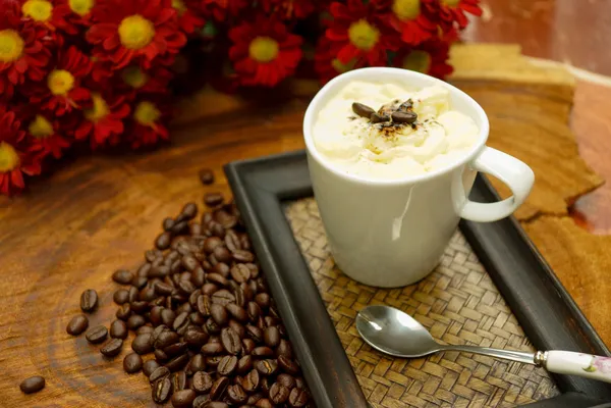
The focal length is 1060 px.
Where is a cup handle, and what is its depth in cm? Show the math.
Location: (506, 175)
Opposite edges: (483, 221), (512, 156)
Apparent size = sqrt((512 - 483)^2 + (221 - 156)^2) = 71 px
Actual size: about 3.3 cm
Depth = focal length * actual size / apparent size = 1060 * 3.3 / 71 = 49.3 cm
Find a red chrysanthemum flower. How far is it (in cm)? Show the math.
Location: (264, 51)
Opposite edges: (233, 45), (300, 58)
Apparent size = sqrt((300 - 233)^2 + (58 - 45)^2) = 68 px
Actual size: about 4.1 cm
Depth = focal length * actual size / apparent size = 1060 * 4.1 / 68 = 63.9 cm
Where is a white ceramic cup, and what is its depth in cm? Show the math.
Location: (405, 204)
Opposite edges: (326, 228), (513, 157)
Apparent size = sqrt((513 - 326)^2 + (228 - 157)^2) = 200 px
Actual size: about 9.6 cm
Depth = focal length * actual size / apparent size = 1060 * 9.6 / 200 = 50.9 cm
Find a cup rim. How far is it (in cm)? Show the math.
Location: (395, 73)
Opposite edges: (303, 118), (489, 131)
Apparent size = sqrt((489 - 303)^2 + (131 - 118)^2) = 186 px
Actual size: about 9.0 cm
Depth = focal length * actual size / apparent size = 1060 * 9.0 / 186 = 51.3 cm
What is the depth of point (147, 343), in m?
0.529
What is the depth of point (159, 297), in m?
0.555
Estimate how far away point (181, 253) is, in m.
0.576
